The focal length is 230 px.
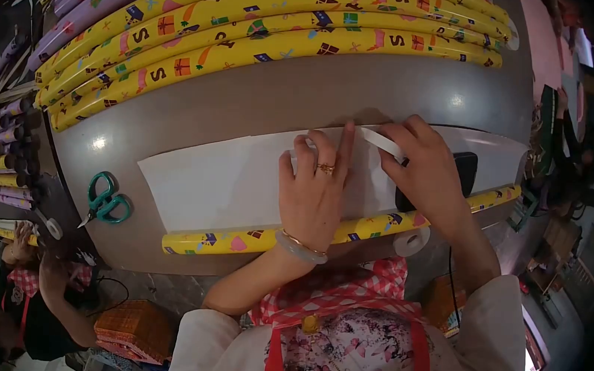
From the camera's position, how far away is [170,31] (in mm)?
151

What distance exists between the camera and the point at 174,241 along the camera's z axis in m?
0.285

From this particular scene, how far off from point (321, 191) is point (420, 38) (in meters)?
0.216

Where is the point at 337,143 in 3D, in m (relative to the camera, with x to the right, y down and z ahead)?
(0.046, -0.047, 0.252)

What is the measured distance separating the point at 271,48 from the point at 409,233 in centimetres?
33.3

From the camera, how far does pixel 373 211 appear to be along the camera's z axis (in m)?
0.314

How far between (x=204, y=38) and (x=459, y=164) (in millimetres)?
384

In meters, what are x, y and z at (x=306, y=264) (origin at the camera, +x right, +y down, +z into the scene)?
(0.011, 0.086, 0.240)

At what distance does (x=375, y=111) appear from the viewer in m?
0.263

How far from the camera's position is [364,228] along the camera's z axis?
0.984 feet

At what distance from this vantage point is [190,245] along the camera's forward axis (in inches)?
11.27

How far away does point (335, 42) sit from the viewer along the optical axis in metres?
0.196

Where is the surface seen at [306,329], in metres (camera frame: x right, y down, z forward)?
(0.013, 0.151, 0.206)

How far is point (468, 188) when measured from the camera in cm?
30.9

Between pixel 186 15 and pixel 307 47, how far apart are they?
122mm

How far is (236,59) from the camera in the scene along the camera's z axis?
19.6 cm

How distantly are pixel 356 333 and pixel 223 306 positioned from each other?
17.8 cm

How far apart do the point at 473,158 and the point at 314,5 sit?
12.91 inches
